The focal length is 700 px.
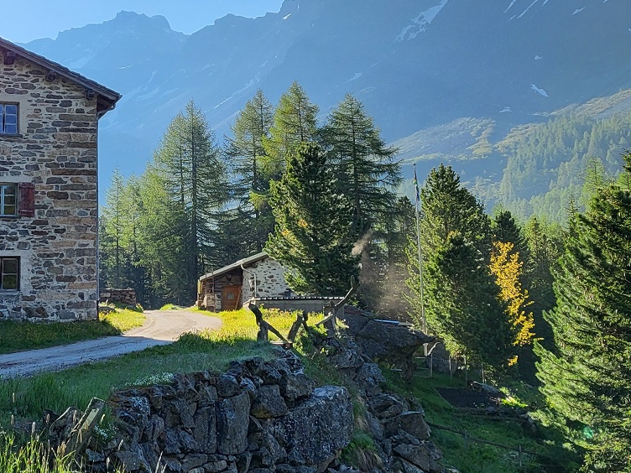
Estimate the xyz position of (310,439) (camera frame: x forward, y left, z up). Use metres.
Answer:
(13.78, 0.19, -3.73)

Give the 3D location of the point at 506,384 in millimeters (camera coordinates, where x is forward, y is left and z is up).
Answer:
(45135, -11082, -8555)

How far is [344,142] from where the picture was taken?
166 ft

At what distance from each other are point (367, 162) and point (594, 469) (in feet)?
93.7

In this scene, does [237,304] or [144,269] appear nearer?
[237,304]

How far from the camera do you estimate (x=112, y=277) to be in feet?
232

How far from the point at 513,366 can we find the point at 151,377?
134ft

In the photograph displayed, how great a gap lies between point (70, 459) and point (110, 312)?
24318mm

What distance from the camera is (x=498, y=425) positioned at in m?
33.1

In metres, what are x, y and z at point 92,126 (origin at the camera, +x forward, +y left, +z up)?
(23.52, 7.90, 3.90)

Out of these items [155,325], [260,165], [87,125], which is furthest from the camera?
[260,165]

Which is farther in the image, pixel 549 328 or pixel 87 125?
pixel 549 328

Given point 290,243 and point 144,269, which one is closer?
point 290,243

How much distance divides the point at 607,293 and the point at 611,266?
99 centimetres

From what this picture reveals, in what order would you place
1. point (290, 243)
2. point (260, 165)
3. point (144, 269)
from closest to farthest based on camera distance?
1. point (290, 243)
2. point (260, 165)
3. point (144, 269)

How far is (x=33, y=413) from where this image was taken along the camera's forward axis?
8.08 metres

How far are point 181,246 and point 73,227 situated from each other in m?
36.9

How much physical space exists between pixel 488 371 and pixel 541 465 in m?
15.7

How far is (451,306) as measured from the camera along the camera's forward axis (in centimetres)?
4239

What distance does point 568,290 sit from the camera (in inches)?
1332

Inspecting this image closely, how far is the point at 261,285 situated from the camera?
41.9 m

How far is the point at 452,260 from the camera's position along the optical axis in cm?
4235

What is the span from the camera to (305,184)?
1454 inches
